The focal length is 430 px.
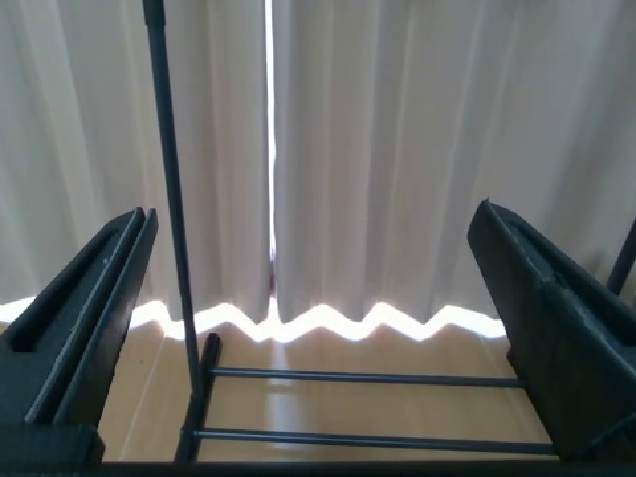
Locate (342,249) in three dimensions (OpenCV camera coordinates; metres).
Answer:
(0.053, 0.026, 1.019)

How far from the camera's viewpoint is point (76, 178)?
0.923 metres

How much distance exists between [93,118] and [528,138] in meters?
0.886

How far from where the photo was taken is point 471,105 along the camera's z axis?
0.862 metres

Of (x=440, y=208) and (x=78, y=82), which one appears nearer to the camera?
(x=78, y=82)

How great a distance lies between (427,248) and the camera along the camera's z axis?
1.019m

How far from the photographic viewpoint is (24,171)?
909 mm

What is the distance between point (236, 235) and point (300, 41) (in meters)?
0.438

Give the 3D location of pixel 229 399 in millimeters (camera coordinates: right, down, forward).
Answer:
(-191, 346, 912)

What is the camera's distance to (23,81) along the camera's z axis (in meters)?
0.817

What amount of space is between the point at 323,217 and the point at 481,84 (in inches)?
16.00

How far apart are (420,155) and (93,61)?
0.679 meters

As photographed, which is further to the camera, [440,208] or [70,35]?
[440,208]

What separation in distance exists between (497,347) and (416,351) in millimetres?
200

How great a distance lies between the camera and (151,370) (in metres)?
0.970

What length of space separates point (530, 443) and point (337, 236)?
0.563 meters

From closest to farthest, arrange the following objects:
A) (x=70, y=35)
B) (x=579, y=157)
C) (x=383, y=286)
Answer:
(x=70, y=35), (x=579, y=157), (x=383, y=286)

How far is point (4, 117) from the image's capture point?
84.9 cm

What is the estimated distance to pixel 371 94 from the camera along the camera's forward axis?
85.0 centimetres

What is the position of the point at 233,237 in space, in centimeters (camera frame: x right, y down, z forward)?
(-20.0, -0.2, 100.1)

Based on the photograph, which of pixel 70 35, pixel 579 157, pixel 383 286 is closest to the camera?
pixel 70 35

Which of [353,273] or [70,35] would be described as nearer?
[70,35]

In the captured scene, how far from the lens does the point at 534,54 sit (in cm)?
82.1
